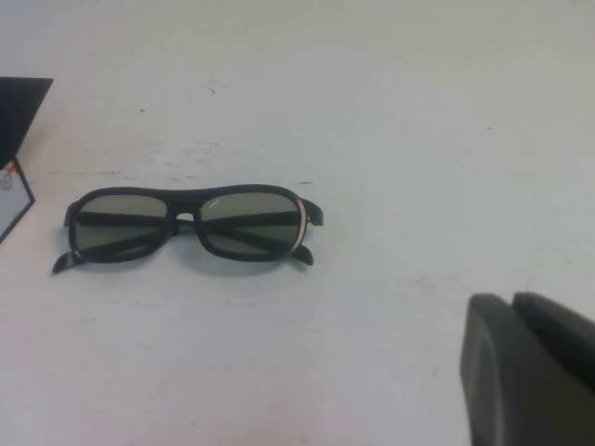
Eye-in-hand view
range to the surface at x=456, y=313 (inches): 11.3
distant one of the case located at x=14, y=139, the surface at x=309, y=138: surface at x=309, y=138
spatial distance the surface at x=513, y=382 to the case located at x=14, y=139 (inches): 13.6
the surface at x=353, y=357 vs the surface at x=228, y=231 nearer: surface at x=353, y=357
